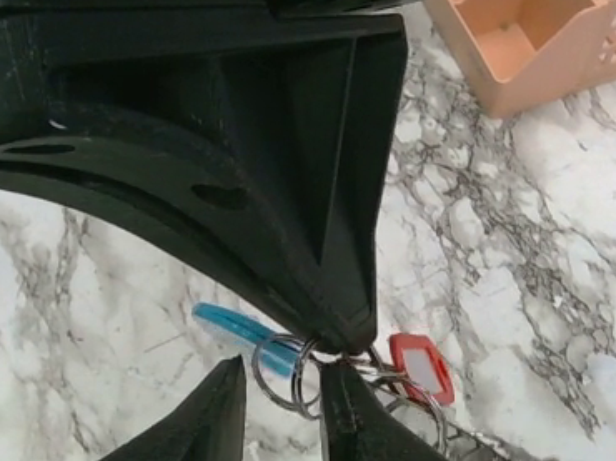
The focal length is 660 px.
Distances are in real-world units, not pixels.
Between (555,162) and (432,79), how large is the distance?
11.9 centimetres

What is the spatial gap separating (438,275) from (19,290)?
30.6 centimetres

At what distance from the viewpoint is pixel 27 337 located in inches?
18.28

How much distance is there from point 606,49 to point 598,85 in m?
0.042

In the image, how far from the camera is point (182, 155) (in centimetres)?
9.0

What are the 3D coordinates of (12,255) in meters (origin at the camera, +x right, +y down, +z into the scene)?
(-0.225, 0.020, 0.498)

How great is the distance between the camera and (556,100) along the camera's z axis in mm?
511

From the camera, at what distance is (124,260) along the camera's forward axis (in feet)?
1.592

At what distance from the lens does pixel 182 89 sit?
0.099 m

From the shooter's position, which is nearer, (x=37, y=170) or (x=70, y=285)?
(x=37, y=170)

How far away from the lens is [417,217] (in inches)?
18.76

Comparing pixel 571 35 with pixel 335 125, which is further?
pixel 571 35

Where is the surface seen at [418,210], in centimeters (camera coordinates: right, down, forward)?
(8.0, -1.4, 47.9)

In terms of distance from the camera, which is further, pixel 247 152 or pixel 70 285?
pixel 70 285

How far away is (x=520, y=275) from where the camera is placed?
1.464ft

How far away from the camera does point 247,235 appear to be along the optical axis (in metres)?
0.122

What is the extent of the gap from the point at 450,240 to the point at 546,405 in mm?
130

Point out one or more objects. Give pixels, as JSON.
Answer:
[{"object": "red-tagged key", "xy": [420, 368]}]
